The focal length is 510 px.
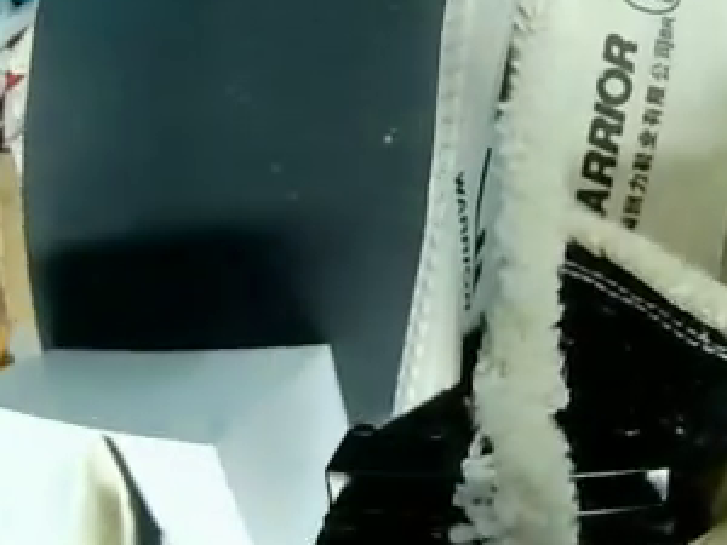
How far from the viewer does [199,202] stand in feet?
1.098

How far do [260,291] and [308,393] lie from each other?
7.9 centimetres

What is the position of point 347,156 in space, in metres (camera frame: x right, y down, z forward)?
(-0.011, -0.069, 0.304)

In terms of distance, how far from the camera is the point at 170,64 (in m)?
0.328

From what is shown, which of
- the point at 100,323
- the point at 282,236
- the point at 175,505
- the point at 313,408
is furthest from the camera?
the point at 100,323

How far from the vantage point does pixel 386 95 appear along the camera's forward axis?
0.961 ft

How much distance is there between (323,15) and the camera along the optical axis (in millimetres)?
296

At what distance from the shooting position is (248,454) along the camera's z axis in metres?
0.217

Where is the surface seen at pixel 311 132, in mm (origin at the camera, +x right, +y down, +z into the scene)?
(-34, -85, 308)

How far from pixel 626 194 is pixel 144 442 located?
207 mm

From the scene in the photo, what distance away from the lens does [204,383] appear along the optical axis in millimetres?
273

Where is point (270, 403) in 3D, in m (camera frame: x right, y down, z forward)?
(-0.047, 0.064, 0.244)

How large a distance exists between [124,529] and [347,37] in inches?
12.17

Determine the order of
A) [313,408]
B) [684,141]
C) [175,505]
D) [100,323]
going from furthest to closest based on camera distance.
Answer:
[100,323], [313,408], [175,505], [684,141]

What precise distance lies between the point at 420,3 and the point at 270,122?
11.9 cm

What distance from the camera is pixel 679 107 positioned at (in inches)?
3.80

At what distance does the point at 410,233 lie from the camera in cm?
30.1

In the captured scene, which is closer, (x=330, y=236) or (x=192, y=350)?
(x=330, y=236)

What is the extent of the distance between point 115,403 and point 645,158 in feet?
0.872

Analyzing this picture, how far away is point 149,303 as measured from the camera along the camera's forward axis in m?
0.358

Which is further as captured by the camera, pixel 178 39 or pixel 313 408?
pixel 178 39

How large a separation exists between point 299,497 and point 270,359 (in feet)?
0.284
